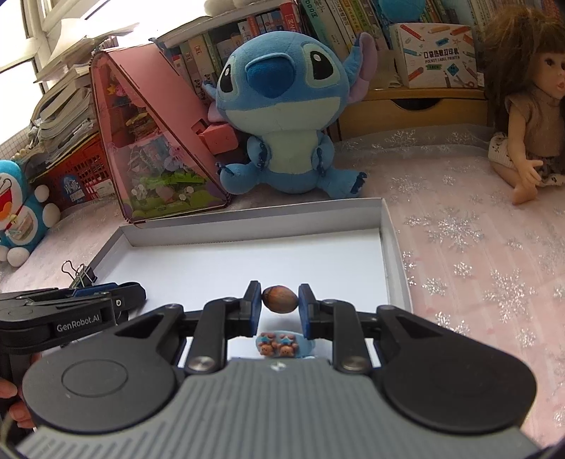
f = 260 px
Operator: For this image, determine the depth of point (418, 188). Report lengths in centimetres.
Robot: 25.2
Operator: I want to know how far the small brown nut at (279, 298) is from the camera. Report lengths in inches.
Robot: 5.4
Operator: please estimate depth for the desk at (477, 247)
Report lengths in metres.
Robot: 0.174
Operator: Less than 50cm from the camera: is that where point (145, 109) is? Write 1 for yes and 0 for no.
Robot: 1
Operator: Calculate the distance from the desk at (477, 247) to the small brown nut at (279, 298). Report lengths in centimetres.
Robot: 17.1
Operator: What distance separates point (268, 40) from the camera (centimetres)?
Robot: 21.7
